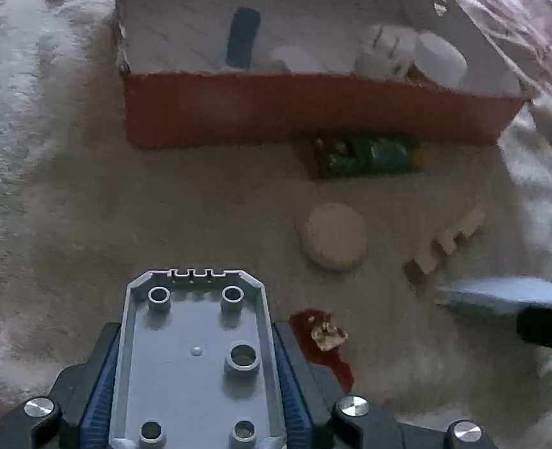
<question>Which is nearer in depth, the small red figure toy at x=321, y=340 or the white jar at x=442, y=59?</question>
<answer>small red figure toy</answer>
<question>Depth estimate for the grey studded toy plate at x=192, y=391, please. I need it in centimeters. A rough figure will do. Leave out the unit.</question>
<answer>10</answer>
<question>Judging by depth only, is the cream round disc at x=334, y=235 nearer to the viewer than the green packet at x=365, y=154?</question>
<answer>yes</answer>
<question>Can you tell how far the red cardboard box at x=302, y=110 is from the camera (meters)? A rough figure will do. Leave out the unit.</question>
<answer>0.19</answer>
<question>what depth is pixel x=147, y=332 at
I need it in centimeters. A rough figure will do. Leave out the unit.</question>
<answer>11</answer>
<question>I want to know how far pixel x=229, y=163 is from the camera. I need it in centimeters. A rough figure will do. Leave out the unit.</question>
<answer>19</answer>
